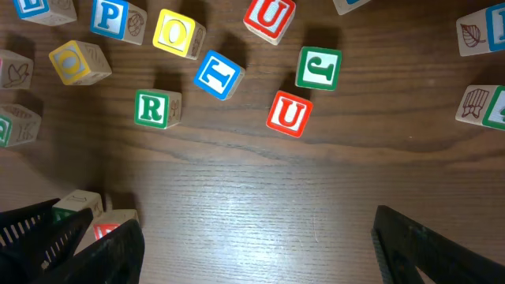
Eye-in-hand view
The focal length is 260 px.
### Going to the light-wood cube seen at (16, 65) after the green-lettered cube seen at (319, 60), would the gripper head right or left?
left

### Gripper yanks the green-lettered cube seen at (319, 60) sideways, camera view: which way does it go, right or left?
left

